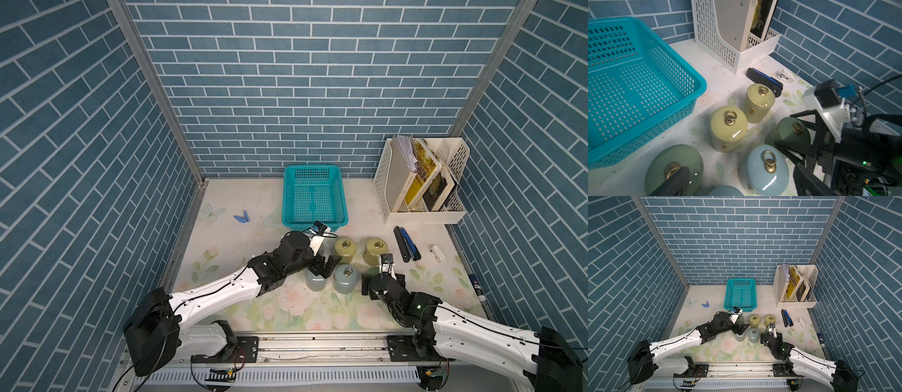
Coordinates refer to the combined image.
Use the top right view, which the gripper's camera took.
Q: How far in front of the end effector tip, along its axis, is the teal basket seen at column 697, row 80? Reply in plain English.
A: The approach-axis offset between the TCP and the teal basket seen at column 697, row 80 is 19.1 centimeters.
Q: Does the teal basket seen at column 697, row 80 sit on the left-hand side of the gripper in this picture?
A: yep
